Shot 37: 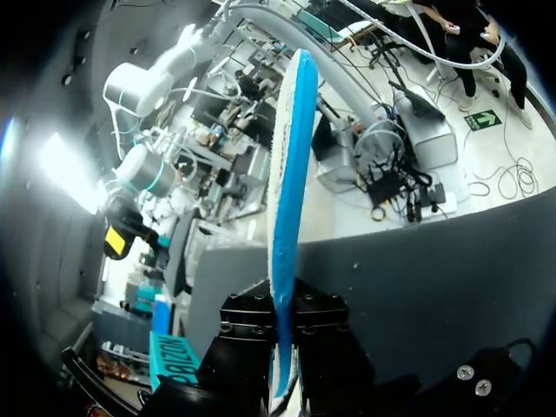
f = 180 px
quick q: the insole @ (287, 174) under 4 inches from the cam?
Yes.

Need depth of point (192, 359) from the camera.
15.5 inches.

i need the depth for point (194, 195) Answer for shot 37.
150.2 inches.

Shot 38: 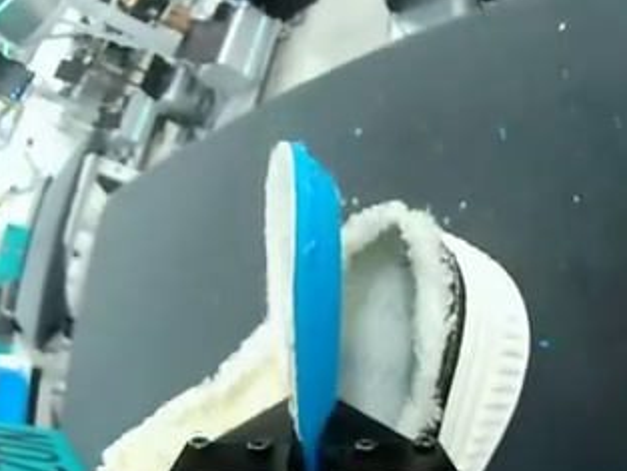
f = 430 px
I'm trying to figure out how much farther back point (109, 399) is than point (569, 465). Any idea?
11.3 inches.

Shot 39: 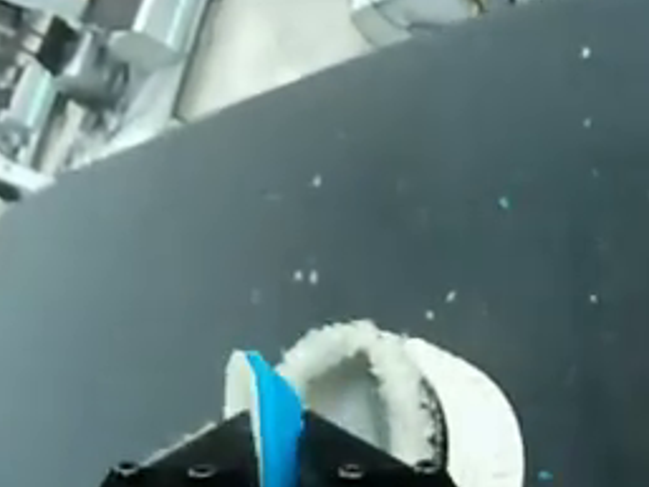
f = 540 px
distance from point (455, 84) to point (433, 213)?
2.2 inches.

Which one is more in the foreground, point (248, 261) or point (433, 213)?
Point (433, 213).

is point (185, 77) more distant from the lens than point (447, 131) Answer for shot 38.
Yes.

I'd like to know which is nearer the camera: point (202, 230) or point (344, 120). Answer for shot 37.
Point (344, 120).

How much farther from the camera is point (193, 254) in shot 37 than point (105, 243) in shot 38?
26.6 inches.

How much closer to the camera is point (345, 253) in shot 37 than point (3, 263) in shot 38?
73.8 inches.

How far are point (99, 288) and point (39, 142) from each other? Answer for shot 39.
113.6 inches.

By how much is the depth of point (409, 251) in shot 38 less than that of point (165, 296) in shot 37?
44.7 inches.

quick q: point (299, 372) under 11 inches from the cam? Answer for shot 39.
Yes.

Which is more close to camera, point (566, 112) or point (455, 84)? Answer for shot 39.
Point (566, 112).

